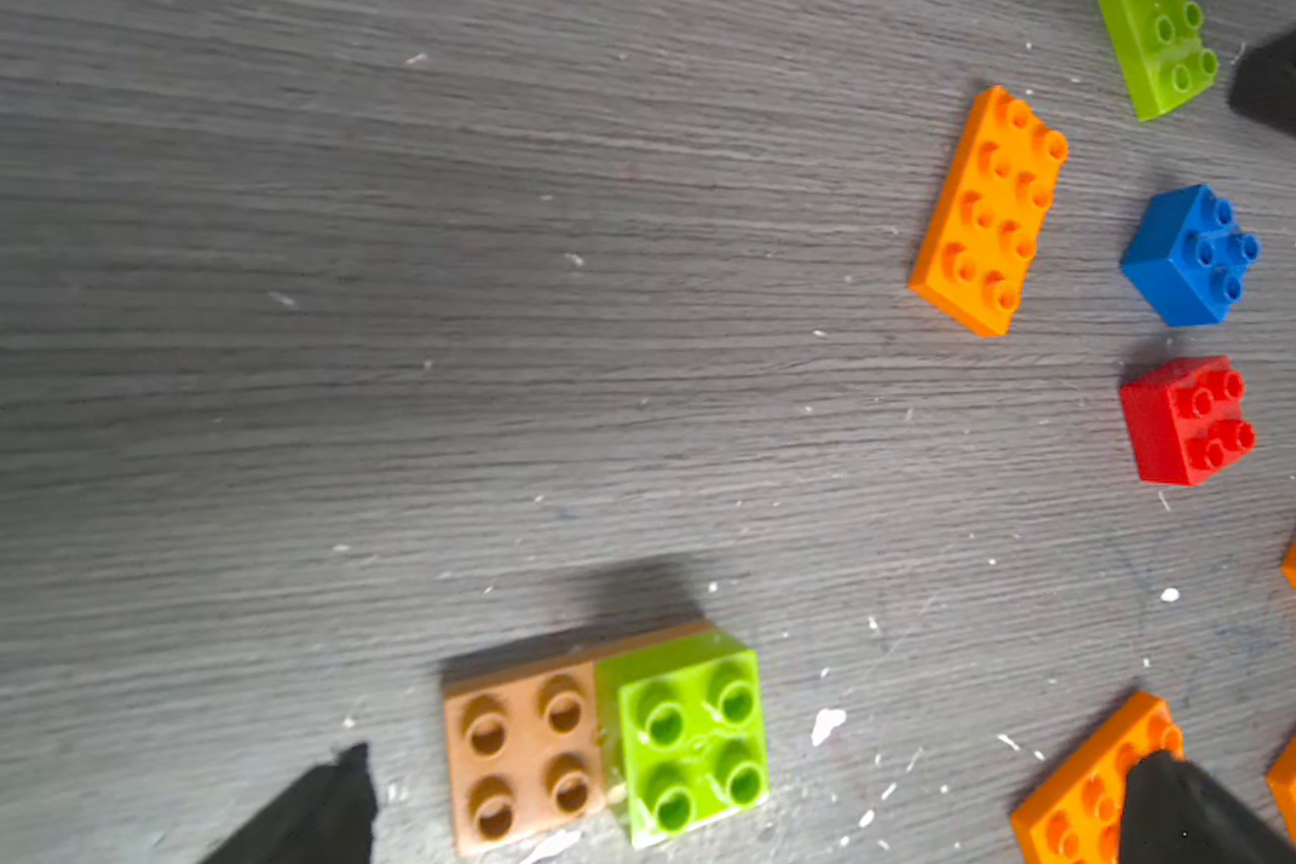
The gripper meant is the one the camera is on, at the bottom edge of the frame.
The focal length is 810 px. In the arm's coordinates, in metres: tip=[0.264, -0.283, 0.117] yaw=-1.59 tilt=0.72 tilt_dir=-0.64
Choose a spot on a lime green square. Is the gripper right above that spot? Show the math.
Lime green square: pixel (691, 737)
Spot straight below the gripper: (529, 631)
Offset right in the picture ≈ 0.027 m
Offset up in the picture ≈ -0.016 m
Picture right, in the arm's axes = (cos(yaw), sin(yaw)) = (cos(-1.59), sin(-1.59)) = (-0.019, -1.000)
Picture up, in the arm's axes = (-sin(yaw), cos(yaw)) = (1.000, -0.019)
Move = offset right × picture right + offset up × picture up = 0.027 × (-0.019, -1.000) + (-0.016) × (1.000, -0.019) = (-0.017, -0.027) m
Goal = tip + move = (0.264, -0.283) + (-0.017, -0.027) = (0.247, -0.310) m
Distance to move = √((-0.017)² + (-0.027)²) = 0.032 m
Lined up (within 0.02 m)? 0.032 ≥ 0.02, so no
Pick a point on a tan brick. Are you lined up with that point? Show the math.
Tan brick: pixel (523, 750)
Spot straight below the gripper: (529, 631)
Offset right in the picture ≈ -0.004 m
Offset up in the picture ≈ -0.021 m
Picture right, in the arm's axes = (cos(yaw), sin(yaw)) = (cos(-1.59), sin(-1.59)) = (-0.019, -1.000)
Picture up, in the arm's axes = (-sin(yaw), cos(yaw)) = (1.000, -0.019)
Move = offset right × picture right + offset up × picture up = -0.004 × (-0.019, -1.000) + (-0.021) × (1.000, -0.019) = (-0.021, 0.004) m
Goal = tip + move = (0.264, -0.283) + (-0.021, 0.004) = (0.243, -0.279) m
Distance to move = √((-0.021)² + 0.004²) = 0.021 m
Lined up (within 0.02 m)? 0.021 ≥ 0.02, so no
